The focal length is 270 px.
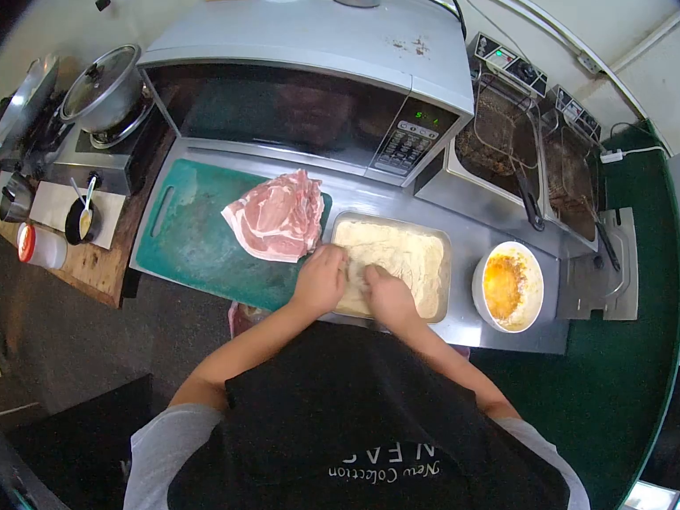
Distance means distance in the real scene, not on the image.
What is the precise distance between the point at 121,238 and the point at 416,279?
2.478 feet

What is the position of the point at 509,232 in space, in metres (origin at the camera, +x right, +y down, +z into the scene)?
(0.475, -0.069, 0.657)

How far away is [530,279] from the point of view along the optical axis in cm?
55.0

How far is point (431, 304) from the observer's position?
0.54m

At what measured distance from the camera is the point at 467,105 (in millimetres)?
313

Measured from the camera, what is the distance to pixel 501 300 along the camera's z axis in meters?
0.56

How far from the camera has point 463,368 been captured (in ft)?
1.19

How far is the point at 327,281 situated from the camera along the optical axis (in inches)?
17.45

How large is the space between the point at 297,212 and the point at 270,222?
0.05 m

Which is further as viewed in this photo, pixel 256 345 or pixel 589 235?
pixel 589 235

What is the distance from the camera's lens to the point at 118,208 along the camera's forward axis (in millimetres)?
538

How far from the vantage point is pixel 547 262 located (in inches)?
24.68

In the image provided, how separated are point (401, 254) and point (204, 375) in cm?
42.3

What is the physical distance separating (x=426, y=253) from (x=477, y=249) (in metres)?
0.18

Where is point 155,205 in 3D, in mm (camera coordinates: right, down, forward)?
(-418, -115, 503)

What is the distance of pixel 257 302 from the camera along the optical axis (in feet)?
1.65

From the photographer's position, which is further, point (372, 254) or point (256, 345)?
point (372, 254)

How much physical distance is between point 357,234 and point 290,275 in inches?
6.15

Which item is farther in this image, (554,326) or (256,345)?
(554,326)

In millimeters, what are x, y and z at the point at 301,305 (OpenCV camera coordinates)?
(-62, 80, 425)

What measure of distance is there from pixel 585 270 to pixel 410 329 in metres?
0.60
